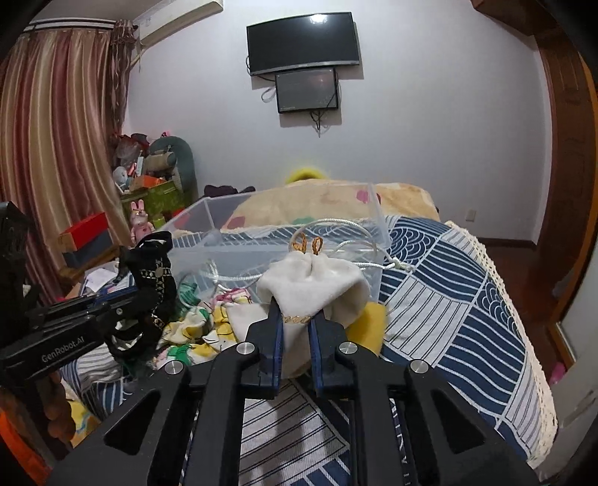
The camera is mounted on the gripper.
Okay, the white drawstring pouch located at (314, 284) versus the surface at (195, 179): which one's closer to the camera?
white drawstring pouch located at (314, 284)
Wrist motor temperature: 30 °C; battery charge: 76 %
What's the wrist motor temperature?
The wrist motor temperature is 30 °C.
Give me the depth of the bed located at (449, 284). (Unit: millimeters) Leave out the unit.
186
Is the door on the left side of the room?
No, it's on the right.
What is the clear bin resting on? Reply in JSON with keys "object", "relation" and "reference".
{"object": "clear bin", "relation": "on", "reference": "bed"}
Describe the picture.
Gripper jaws hold a white cloth pouch over a bed with a patterned cover, a clear plastic bin and a pile of cloth items, in a room with striped curtains and a wall-mounted screen.
